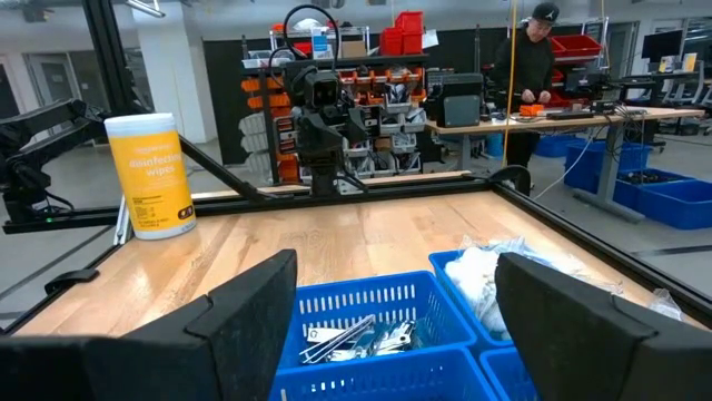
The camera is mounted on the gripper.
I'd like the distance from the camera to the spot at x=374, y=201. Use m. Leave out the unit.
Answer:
0.76
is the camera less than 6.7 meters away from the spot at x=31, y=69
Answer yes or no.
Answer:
Yes
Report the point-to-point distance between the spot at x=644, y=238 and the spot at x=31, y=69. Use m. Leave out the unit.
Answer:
6.67
